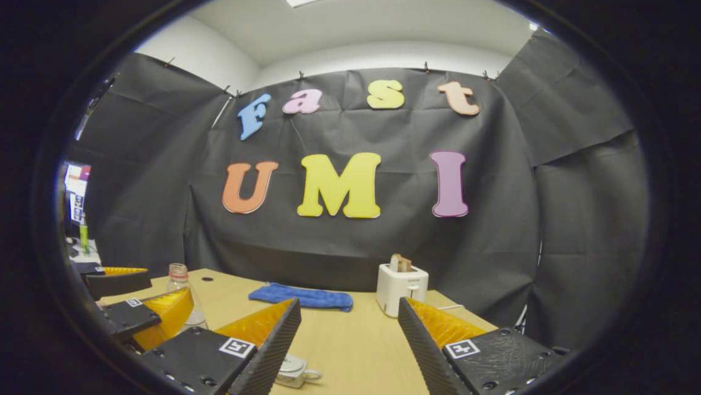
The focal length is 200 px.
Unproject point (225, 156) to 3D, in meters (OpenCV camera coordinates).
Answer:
(-0.755, -0.301, 0.997)

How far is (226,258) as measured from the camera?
79.6 cm

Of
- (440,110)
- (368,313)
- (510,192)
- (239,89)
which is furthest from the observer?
(239,89)

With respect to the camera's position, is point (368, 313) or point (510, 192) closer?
point (368, 313)

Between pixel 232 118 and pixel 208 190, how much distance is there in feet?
2.070

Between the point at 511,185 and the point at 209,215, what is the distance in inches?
57.53

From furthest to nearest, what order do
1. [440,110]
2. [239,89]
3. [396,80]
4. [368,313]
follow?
[239,89] > [396,80] > [440,110] > [368,313]

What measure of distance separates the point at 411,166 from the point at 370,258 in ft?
1.464

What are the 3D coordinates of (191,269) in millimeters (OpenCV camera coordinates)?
(-969, 465, 820)

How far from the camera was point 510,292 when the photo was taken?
20.42 inches

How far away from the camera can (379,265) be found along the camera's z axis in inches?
27.94

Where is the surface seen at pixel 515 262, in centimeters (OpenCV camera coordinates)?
(67.6, 27.9, 54.5)

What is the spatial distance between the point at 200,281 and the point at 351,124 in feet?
3.529

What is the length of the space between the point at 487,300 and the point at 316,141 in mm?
1119

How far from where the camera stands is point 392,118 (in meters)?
0.870

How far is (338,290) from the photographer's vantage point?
0.724 metres

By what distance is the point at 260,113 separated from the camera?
3.490 feet

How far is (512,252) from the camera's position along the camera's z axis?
563 millimetres

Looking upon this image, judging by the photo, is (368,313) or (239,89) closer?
(368,313)

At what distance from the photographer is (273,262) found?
2.491 ft

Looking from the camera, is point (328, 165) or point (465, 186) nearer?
point (465, 186)

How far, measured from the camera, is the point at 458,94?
2.683 ft

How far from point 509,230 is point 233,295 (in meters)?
1.097
